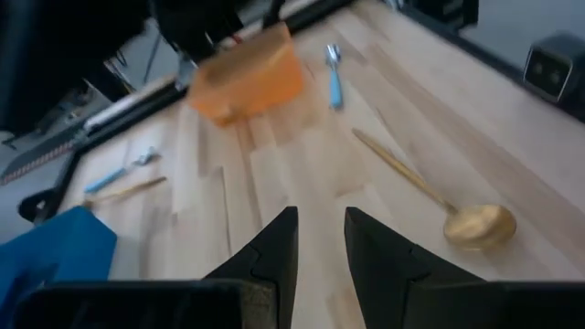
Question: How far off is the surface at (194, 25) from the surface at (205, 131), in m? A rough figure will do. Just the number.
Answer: 0.22

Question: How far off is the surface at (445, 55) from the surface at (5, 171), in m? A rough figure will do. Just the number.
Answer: 4.32

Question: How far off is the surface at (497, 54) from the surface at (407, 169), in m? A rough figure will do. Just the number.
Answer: 0.19

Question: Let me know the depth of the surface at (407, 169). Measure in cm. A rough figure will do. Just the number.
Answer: 30

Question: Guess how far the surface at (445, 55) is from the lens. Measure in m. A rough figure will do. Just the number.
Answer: 0.39

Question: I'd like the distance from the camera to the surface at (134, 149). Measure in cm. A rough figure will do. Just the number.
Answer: 59

